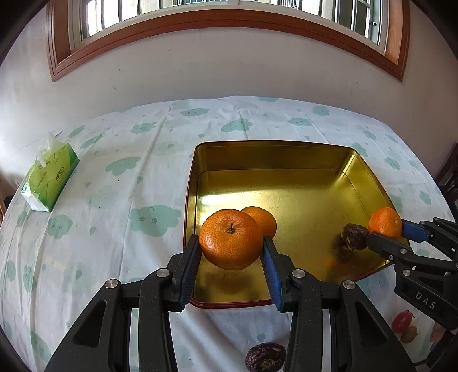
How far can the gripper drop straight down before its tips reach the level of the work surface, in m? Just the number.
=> 0.047
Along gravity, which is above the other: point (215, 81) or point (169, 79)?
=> point (169, 79)
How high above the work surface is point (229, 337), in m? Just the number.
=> 0.000
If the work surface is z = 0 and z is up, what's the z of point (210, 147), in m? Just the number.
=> 0.043
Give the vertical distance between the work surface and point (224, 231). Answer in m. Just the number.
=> 0.077
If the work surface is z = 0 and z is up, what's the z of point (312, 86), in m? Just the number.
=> 0.032
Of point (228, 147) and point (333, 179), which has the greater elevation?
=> point (228, 147)
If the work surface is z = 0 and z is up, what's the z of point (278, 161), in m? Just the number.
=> 0.016
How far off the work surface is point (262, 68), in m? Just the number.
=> 0.071
